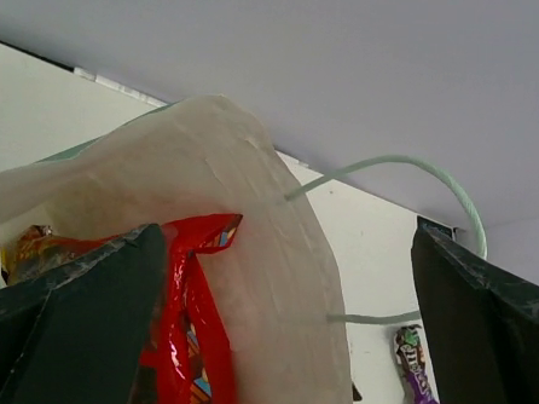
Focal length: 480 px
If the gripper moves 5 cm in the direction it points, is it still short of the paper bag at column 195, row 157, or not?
Yes.

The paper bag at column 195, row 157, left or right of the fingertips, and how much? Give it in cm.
Left by 5.7 cm.

